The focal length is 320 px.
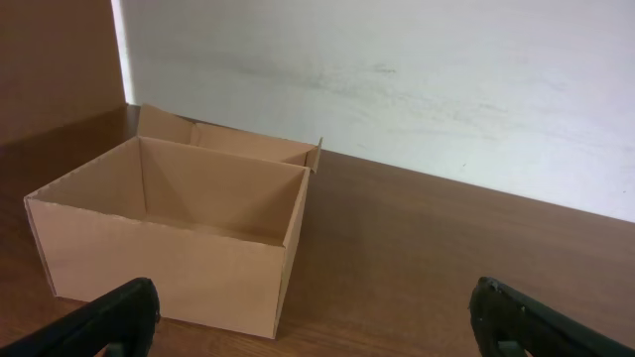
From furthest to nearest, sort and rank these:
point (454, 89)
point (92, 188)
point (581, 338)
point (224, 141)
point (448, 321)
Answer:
point (454, 89) > point (224, 141) > point (448, 321) > point (92, 188) > point (581, 338)

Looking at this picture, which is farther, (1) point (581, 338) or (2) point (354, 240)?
(2) point (354, 240)

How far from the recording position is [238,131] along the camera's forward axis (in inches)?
18.78

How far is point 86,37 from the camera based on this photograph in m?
0.58

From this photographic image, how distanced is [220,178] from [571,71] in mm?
537

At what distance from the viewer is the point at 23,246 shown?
1.050 feet

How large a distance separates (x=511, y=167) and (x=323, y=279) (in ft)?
1.42

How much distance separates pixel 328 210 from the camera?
0.46 metres

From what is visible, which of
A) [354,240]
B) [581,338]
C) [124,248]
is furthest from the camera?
[354,240]

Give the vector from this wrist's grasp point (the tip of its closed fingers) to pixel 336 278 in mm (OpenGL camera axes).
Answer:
(20, -71, -248)

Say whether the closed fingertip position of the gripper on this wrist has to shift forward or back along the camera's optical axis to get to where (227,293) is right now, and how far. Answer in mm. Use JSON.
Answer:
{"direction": "forward", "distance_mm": 152}

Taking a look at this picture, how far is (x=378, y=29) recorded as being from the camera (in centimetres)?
52.9

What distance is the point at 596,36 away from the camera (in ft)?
1.51

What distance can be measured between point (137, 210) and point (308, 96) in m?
0.36

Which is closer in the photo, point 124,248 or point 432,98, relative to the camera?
point 124,248

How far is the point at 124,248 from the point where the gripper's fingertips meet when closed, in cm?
20.4

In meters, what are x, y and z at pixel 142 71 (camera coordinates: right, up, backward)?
(-0.375, 0.229, -0.680)

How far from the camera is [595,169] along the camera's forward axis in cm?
54.1

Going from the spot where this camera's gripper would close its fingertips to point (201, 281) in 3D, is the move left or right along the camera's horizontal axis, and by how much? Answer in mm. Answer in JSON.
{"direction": "left", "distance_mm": 88}

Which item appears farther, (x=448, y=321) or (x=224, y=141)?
(x=224, y=141)

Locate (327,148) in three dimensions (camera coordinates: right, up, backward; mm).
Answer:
(18, 63, -650)

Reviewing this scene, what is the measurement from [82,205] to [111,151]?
0.191 feet

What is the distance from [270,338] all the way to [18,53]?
0.55 metres

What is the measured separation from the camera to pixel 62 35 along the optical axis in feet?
1.76

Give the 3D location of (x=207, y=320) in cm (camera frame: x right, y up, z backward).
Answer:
(-9.3, -11.8, -26.8)

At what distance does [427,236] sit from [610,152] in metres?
0.37

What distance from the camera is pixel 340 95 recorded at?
23.44 inches
